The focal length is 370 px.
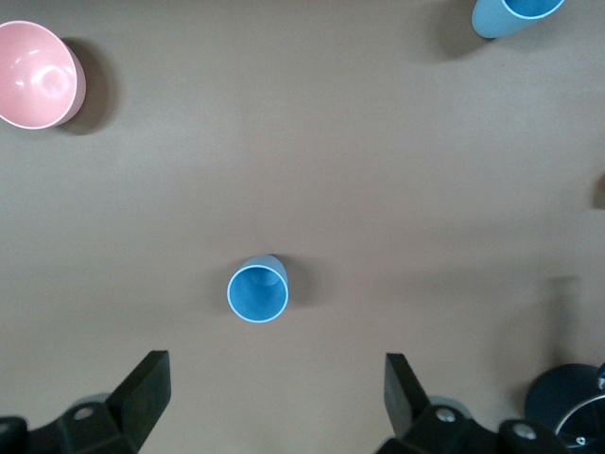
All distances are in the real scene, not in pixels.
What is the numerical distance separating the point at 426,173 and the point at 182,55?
1.285 ft

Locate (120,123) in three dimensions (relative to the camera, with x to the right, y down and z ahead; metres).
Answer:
(-0.274, -0.156, 0.540)

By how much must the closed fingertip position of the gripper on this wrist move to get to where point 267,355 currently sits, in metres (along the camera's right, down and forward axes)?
(-0.049, 0.147, 0.433)

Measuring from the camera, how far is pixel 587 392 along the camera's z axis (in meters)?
0.505

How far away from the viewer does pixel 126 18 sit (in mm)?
514

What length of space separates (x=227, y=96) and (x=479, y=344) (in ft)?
1.787

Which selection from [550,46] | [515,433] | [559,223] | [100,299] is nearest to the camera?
[515,433]

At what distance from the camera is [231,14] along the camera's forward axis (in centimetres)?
50.9

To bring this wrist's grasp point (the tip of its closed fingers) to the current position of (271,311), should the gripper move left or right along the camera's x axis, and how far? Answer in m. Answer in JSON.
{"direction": "left", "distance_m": 0.034}

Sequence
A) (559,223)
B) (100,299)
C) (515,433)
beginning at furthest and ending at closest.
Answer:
(100,299) → (559,223) → (515,433)

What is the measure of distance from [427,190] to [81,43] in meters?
0.547

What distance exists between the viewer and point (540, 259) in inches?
21.73

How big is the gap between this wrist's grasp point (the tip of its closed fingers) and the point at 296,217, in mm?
399

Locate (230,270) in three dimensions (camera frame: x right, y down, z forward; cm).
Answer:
(-11.7, 6.5, 57.3)

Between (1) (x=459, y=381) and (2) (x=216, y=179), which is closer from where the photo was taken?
(2) (x=216, y=179)

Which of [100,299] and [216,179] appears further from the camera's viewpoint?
[100,299]

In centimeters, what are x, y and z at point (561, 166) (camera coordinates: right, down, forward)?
(37.3, -9.0, 52.7)

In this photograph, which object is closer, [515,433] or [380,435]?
[515,433]

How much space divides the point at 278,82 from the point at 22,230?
1.524 ft

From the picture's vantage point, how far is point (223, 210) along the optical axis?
557mm

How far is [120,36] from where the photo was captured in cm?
51.9

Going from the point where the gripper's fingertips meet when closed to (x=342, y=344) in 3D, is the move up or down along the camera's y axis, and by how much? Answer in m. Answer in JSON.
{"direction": "down", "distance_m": 0.127}

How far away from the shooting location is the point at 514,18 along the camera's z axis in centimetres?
41.9

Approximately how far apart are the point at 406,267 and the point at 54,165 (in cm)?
56.1

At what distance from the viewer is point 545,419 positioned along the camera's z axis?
0.533m

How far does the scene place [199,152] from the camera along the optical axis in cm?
54.3

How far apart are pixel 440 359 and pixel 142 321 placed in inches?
19.24
